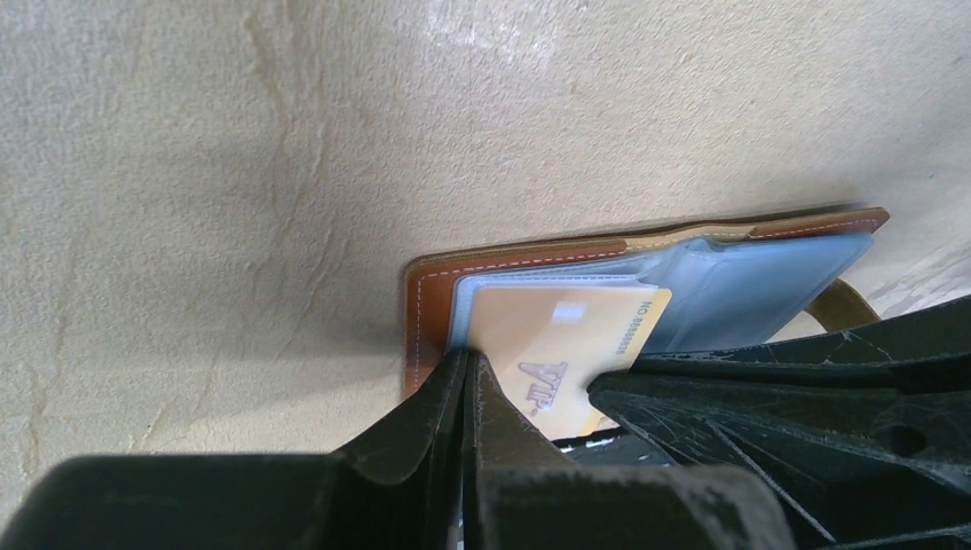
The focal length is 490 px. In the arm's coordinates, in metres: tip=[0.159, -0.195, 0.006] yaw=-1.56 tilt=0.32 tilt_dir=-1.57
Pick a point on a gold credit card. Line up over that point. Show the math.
Gold credit card: pixel (561, 337)
Where the gripper would land: (462, 346)
Offset right in the image ≈ 0.028 m
Offset up in the image ≈ 0.007 m
Image right, in the arm's axes = (cos(yaw), sin(yaw)) = (cos(-1.56), sin(-1.56)) = (0.011, -1.000)
Image up, in the arm's axes = (-sin(yaw), cos(yaw)) = (1.000, 0.011)
Move = offset right × image right + offset up × image up = 0.028 × (0.011, -1.000) + 0.007 × (1.000, 0.011) = (0.007, -0.028) m
Goal = tip + move = (0.159, -0.195) + (0.007, -0.028) = (0.166, -0.223) m
Length of the move = √(0.007² + (-0.028)²) = 0.029 m
Lined up to begin with (within 0.02 m)? 0.029 ≥ 0.02, so no
